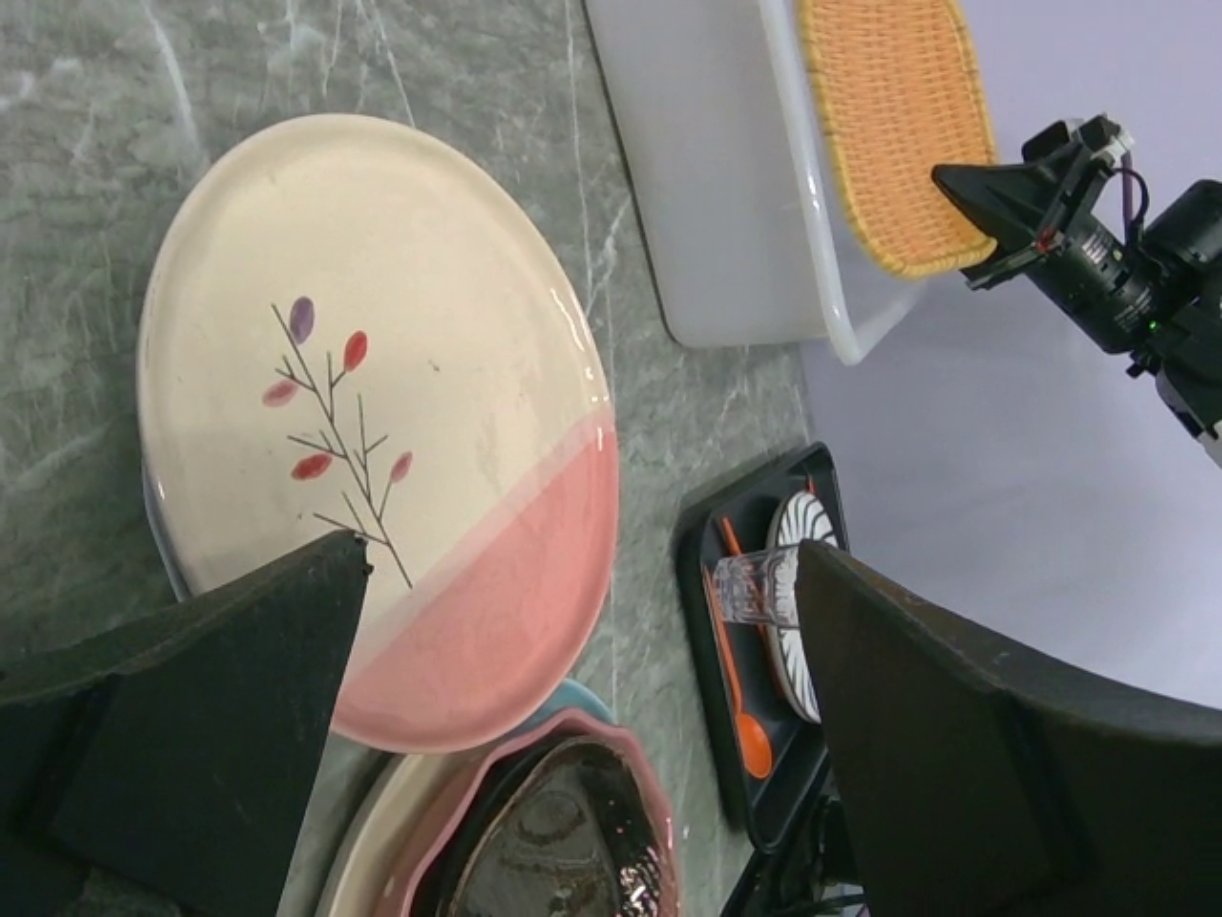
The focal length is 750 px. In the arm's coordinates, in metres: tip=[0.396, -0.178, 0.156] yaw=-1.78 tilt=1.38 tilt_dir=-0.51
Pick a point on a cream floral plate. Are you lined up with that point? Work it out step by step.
Cream floral plate: pixel (371, 363)
Where the gripper would land if lowered vertically: (195, 603)
Error right in the picture ≈ 0.015 m
Error up in the picture ≈ 0.073 m
Picture right, in the arm's axes = (cos(yaw), sin(yaw)) = (cos(-1.78), sin(-1.78)) = (-0.208, -0.978)
Picture up, in the arm's axes = (-sin(yaw), cos(yaw)) = (0.978, -0.208)
Move = error right · picture right + error up · picture up = 0.015 · (-0.208, -0.978) + 0.073 · (0.978, -0.208) = (0.068, -0.030) m
Target = tip + move = (0.396, -0.178) + (0.068, -0.030) = (0.464, -0.208) m
Length of the move = √(0.068² + (-0.030)²) = 0.074 m
Lined up (within 0.02 m)? 0.074 ≥ 0.02, so no
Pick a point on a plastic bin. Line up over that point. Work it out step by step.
Plastic bin: pixel (757, 256)
Where the gripper would land if lowered vertically: (195, 603)
Error right in the picture ≈ 0.252 m
Error up in the picture ≈ 0.235 m
Picture right, in the arm's axes = (cos(yaw), sin(yaw)) = (cos(-1.78), sin(-1.78)) = (-0.208, -0.978)
Picture up, in the arm's axes = (-sin(yaw), cos(yaw)) = (0.978, -0.208)
Move = error right · picture right + error up · picture up = 0.252 · (-0.208, -0.978) + 0.235 · (0.978, -0.208) = (0.177, -0.295) m
Target = tip + move = (0.396, -0.178) + (0.177, -0.295) = (0.573, -0.473) m
Length of the move = √(0.177² + (-0.295)²) = 0.344 m
Lined up before moving (within 0.02 m)? 0.344 ≥ 0.02, so no
